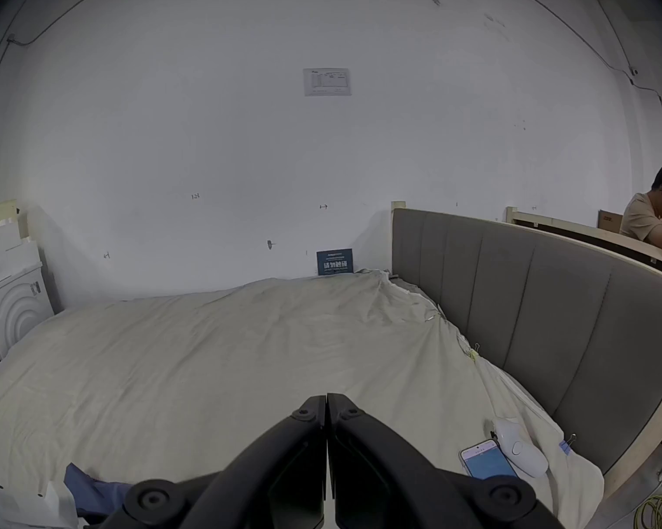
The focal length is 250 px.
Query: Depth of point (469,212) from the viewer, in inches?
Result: ~50.0in
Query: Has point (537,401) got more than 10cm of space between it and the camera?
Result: yes
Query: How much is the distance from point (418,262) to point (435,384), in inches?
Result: ~20.0in
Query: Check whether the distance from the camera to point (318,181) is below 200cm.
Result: yes
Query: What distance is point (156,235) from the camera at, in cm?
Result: ~106.1cm
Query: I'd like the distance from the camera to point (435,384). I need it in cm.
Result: ~41.9cm
